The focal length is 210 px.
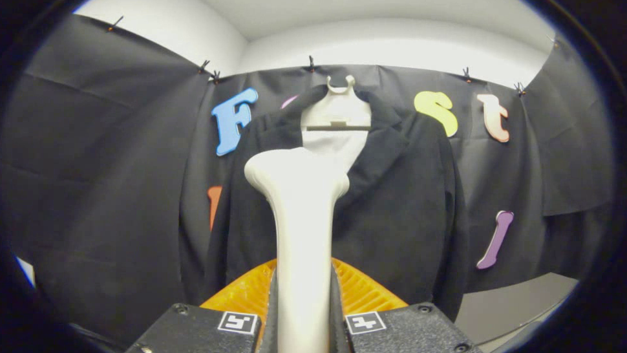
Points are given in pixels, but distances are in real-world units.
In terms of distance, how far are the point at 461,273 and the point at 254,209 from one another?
0.375m

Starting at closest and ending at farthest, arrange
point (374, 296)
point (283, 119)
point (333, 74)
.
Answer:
point (374, 296), point (283, 119), point (333, 74)

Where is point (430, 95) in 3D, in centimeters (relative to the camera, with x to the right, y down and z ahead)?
(51.2, -40.4, 73.7)

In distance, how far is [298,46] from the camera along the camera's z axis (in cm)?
132.9

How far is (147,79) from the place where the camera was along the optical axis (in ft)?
1.819

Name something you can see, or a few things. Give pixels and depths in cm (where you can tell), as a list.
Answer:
- black jacket (406, 213): 26.9 cm
- white hanger (339, 110)
- white garment steamer (302, 251): 11.4 cm

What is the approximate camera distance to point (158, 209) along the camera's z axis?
625 millimetres

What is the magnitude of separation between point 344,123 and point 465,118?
27.98 inches

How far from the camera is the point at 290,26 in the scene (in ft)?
4.714

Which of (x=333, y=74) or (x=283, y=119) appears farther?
(x=333, y=74)

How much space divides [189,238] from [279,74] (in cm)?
97.7

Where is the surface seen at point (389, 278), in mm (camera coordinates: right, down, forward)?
(105, 160, 239)

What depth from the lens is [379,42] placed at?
1.083 m

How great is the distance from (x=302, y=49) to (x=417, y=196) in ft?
5.090

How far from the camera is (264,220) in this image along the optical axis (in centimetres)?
30.5

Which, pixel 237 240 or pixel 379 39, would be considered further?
pixel 379 39

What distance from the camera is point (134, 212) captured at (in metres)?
0.523

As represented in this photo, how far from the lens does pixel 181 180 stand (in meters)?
0.751
